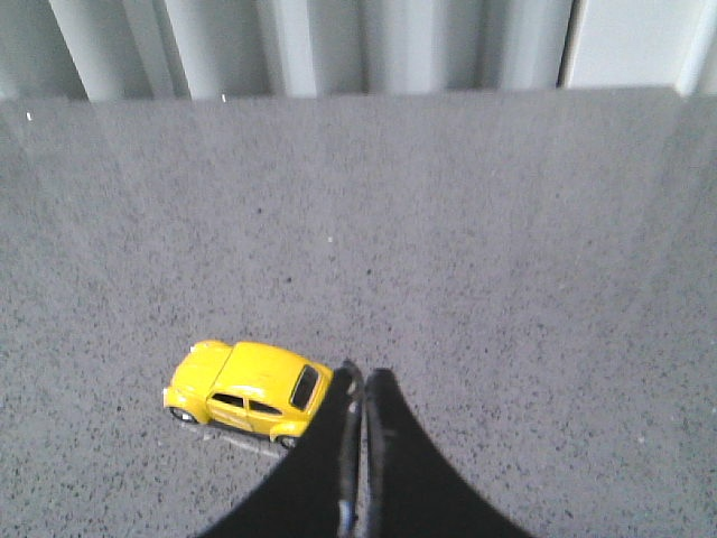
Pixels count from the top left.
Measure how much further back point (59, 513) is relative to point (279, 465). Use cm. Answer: It's 21 centimeters farther away.
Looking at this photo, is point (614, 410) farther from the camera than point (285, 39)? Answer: No.
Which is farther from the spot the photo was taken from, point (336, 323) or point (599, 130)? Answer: The more distant is point (599, 130).
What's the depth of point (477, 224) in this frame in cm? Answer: About 44 centimeters.
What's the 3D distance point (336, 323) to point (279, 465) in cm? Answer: Around 30 centimeters, point to point.
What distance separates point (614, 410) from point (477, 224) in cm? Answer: About 18 centimeters, straight-line.
